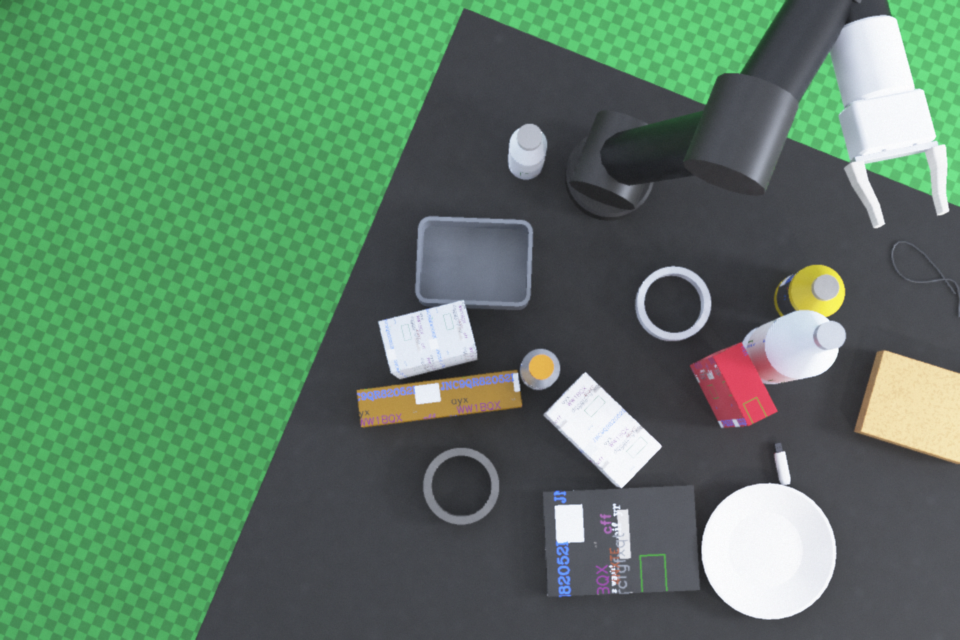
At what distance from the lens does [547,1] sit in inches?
99.34

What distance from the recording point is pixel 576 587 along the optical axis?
164.5 cm

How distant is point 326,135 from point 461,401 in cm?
100.2

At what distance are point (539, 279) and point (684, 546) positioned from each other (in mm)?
382

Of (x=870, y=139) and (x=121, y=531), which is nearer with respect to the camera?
(x=870, y=139)

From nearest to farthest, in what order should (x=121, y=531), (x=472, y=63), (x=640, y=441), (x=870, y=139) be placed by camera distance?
(x=870, y=139) → (x=640, y=441) → (x=472, y=63) → (x=121, y=531)

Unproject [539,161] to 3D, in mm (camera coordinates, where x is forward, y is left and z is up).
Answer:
(1625, -73, 195)

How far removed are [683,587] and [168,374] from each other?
3.897 feet

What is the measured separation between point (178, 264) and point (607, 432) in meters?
1.153

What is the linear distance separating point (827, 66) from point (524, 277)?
109.7 cm

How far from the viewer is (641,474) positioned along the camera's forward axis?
167.6 centimetres

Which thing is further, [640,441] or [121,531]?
[121,531]

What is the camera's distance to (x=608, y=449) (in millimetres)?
1610

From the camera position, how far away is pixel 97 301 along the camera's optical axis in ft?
8.116

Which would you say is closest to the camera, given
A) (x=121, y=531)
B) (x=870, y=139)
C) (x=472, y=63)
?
(x=870, y=139)

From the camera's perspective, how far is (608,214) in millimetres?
1673

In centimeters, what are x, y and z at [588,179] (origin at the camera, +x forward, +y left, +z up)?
(156.6, -12.8, 16.6)

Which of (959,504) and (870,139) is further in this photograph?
(959,504)

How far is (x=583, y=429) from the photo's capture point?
161.3 cm

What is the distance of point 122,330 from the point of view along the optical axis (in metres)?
2.469

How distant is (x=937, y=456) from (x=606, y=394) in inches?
16.88

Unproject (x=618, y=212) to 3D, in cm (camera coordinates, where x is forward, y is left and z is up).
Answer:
(167.2, -17.5, 13.6)

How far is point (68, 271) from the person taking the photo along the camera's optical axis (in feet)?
8.134
